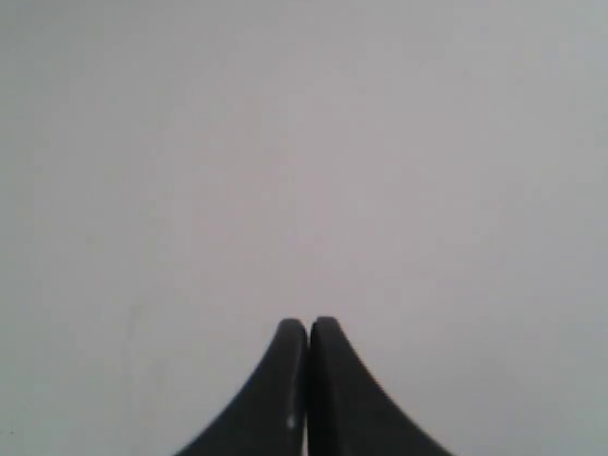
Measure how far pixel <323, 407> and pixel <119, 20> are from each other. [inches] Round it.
14 inches

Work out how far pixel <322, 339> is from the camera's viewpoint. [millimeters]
105 millimeters

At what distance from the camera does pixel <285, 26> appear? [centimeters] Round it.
37 centimeters

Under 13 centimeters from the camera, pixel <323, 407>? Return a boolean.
True

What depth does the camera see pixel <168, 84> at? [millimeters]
359 millimeters

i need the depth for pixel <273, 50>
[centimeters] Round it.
36 centimeters

